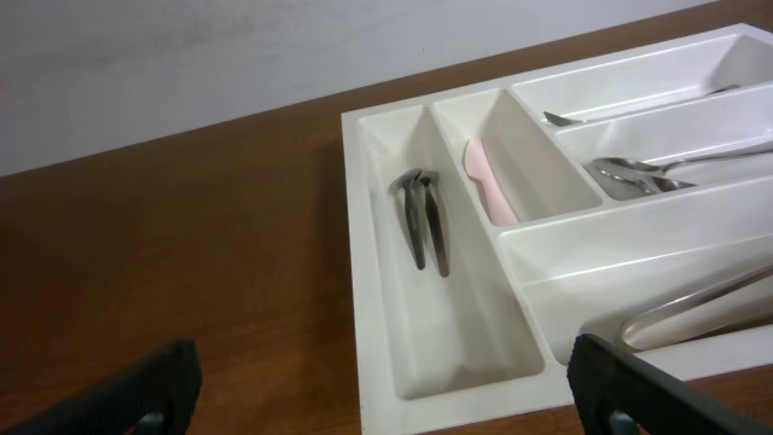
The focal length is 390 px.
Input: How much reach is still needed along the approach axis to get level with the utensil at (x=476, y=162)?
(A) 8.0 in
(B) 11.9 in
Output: B
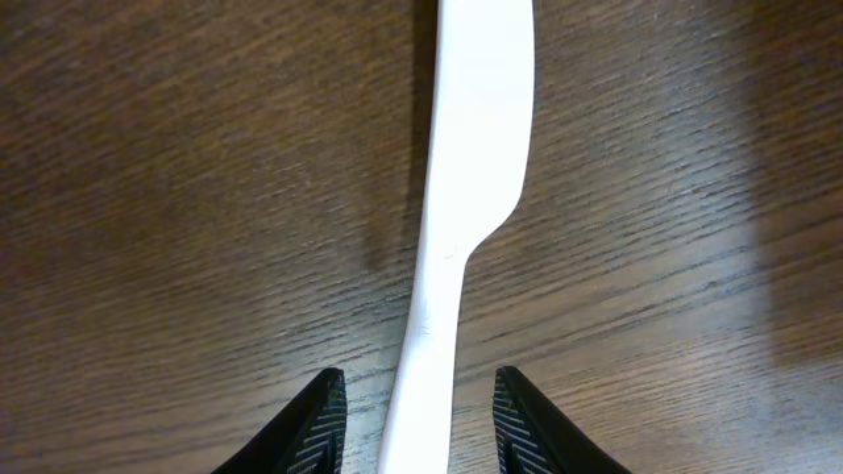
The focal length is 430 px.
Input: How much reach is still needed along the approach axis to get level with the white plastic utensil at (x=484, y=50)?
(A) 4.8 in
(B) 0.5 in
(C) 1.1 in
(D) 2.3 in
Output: C
